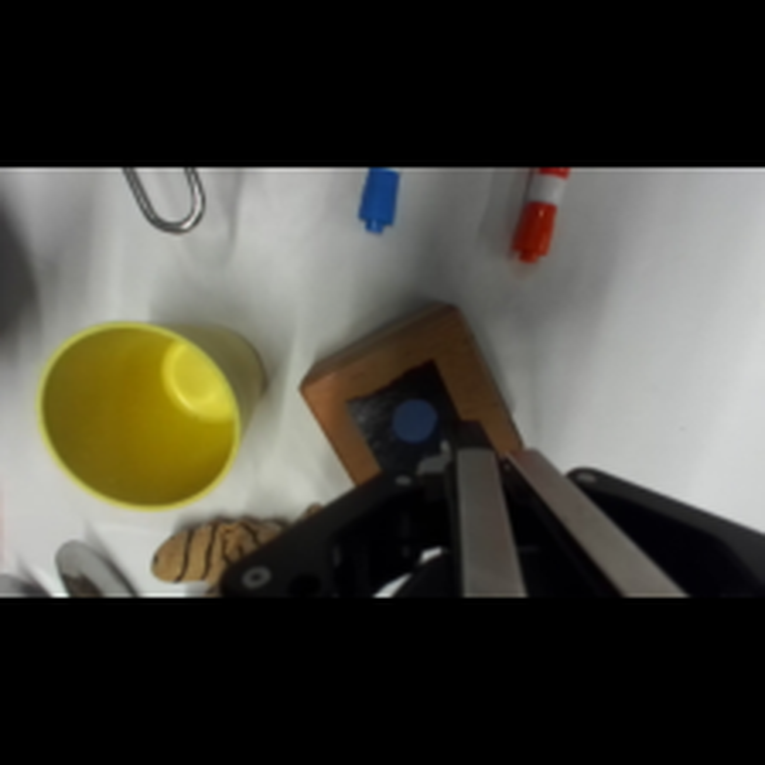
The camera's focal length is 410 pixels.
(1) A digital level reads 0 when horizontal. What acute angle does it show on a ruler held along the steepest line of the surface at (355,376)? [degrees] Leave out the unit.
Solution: 2
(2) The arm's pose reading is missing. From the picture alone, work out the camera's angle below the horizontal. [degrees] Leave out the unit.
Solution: 77
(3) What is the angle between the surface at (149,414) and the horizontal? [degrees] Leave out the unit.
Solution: 81
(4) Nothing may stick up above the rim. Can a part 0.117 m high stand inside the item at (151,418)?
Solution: No.
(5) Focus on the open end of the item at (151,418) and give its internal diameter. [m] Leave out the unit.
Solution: 0.076
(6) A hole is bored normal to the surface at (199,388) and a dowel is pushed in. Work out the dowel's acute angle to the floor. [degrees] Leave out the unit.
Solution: 90
